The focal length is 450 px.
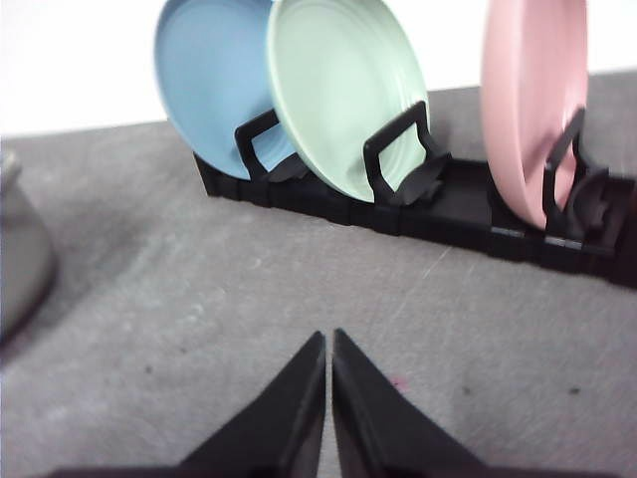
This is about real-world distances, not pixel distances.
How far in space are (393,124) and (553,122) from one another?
13.0cm

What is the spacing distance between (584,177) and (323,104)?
0.709 ft

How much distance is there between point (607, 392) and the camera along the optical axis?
0.229 meters

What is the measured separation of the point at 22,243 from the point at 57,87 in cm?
58.1

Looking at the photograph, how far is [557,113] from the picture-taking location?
374mm

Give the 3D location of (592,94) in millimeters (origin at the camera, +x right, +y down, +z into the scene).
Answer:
(329, -178, 560)

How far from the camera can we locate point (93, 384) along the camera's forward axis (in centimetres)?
28.8

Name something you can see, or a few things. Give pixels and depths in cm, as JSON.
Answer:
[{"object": "pink plate", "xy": [532, 94], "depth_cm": 34.4}]

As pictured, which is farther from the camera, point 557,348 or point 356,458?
point 557,348

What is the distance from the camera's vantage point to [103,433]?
255 mm

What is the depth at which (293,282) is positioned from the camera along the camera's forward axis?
0.345m

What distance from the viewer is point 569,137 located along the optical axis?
12.35 inches

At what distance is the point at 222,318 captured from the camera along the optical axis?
32.3 cm

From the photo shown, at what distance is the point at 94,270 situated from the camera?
16.03 inches

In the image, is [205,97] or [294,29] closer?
[294,29]

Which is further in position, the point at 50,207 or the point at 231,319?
the point at 50,207

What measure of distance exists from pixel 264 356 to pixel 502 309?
0.506 ft

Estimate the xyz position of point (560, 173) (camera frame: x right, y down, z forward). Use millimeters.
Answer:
(181, -50, 350)
